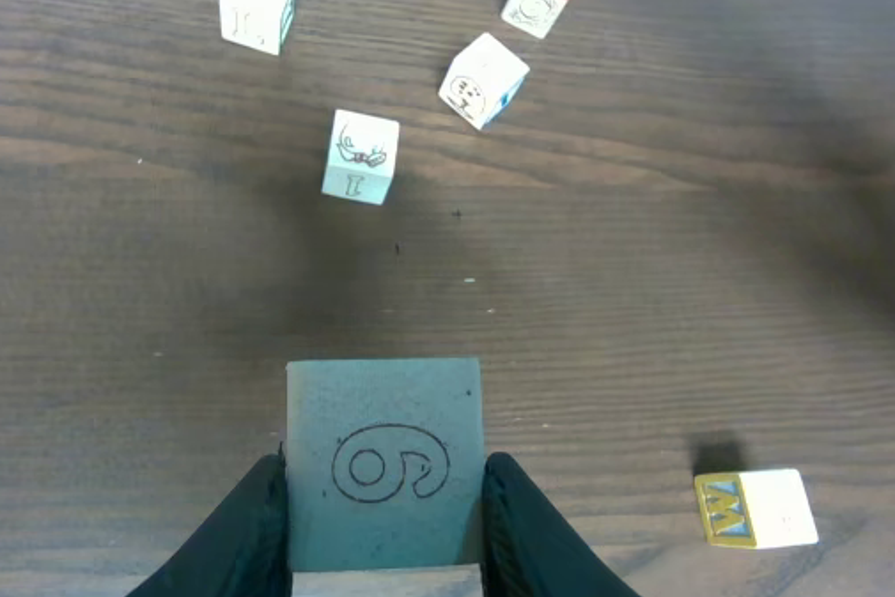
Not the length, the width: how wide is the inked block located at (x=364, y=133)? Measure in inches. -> 1.1 in.
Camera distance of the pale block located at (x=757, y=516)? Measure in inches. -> 9.4 in.
